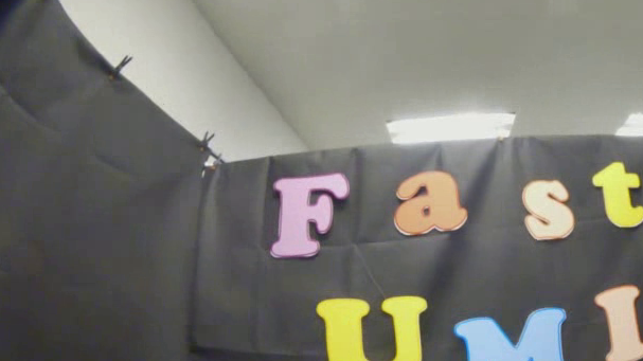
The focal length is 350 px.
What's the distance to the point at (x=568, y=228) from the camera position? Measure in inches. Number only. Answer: 38.4
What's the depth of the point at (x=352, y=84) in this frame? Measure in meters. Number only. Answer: 2.794
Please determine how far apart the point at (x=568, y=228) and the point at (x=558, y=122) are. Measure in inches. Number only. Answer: 94.6
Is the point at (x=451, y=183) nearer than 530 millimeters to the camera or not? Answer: No
